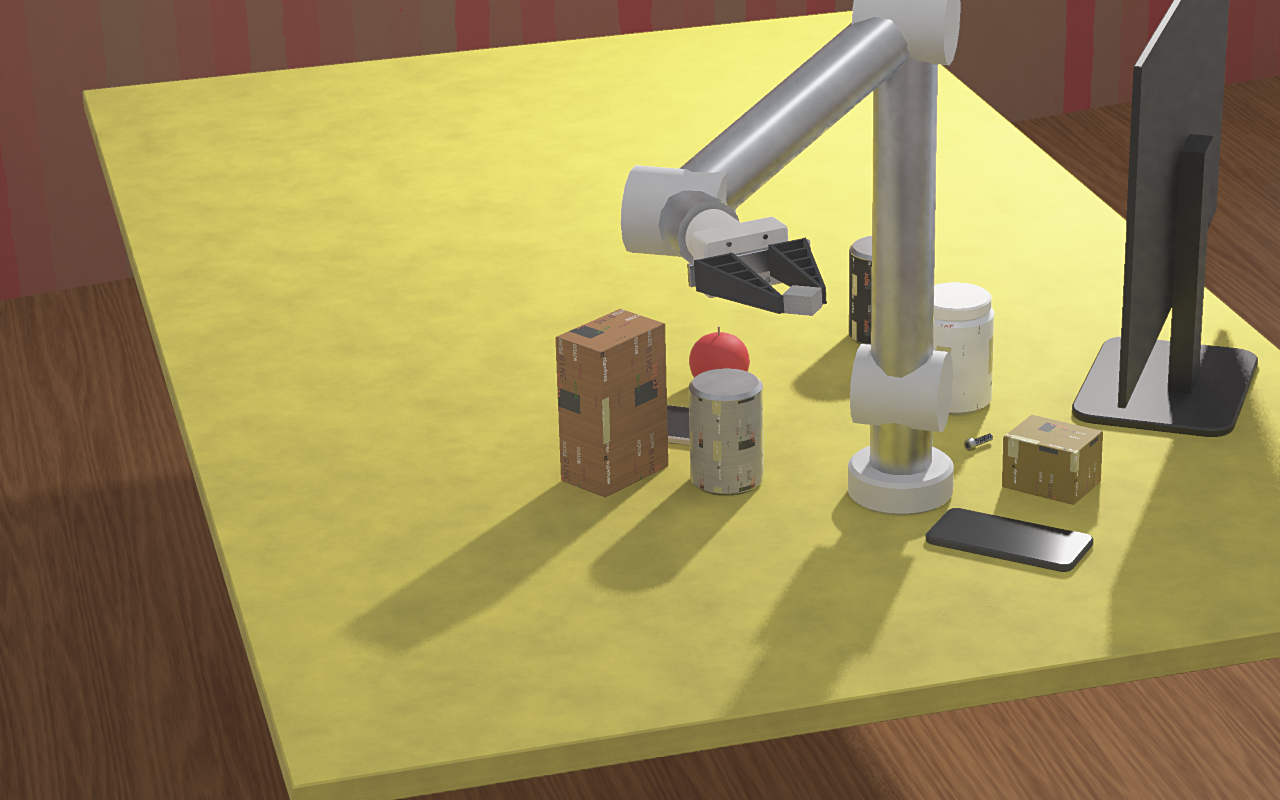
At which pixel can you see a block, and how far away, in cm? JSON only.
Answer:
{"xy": [802, 300], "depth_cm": 242.2}

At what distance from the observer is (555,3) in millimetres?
6145

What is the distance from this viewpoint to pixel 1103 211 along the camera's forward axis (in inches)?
143.68

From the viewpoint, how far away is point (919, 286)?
2824 millimetres

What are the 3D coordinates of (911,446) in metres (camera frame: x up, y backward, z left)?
(-0.046, -2.892, -0.266)

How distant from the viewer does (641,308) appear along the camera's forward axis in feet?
11.158

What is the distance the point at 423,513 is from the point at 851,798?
1375 mm

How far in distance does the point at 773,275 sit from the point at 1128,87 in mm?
4452

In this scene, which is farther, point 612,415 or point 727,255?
point 612,415

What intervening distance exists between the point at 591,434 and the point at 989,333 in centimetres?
45.3

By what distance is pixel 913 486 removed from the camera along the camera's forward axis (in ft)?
9.472

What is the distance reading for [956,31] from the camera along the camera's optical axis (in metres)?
2.756

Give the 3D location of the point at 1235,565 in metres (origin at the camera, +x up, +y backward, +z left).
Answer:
(-0.157, -2.789, -0.563)

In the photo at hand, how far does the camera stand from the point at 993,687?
2616mm

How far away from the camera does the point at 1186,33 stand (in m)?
2.977

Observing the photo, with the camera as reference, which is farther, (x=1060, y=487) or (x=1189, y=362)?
(x=1189, y=362)

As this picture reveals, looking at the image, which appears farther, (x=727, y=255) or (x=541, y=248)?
(x=541, y=248)

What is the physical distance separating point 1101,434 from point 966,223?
73.6 centimetres

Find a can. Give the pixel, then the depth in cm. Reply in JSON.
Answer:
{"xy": [726, 432], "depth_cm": 291.8}
